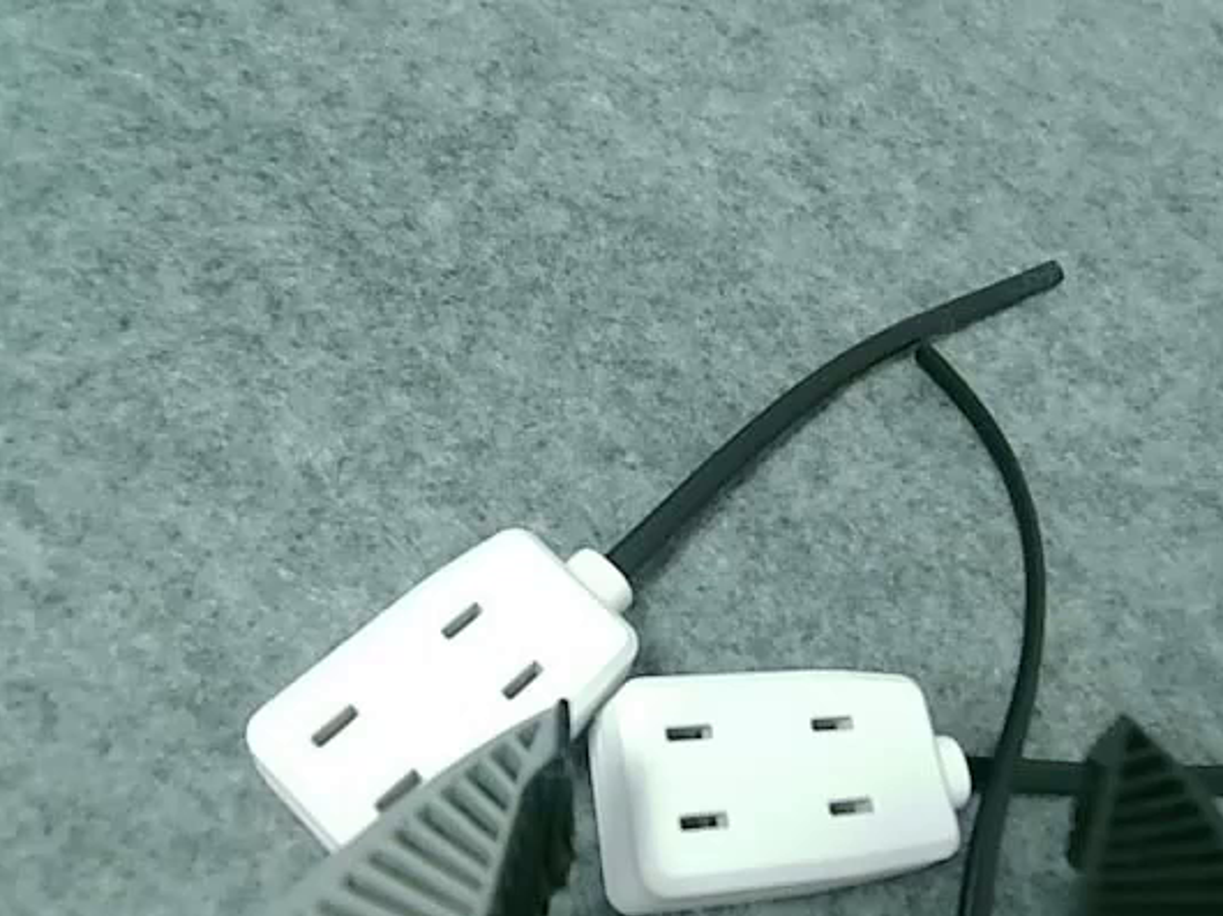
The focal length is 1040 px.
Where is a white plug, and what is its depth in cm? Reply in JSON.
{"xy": [744, 785], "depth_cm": 14.1}
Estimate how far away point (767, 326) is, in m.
0.204
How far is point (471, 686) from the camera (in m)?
0.141
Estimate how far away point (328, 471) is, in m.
0.173
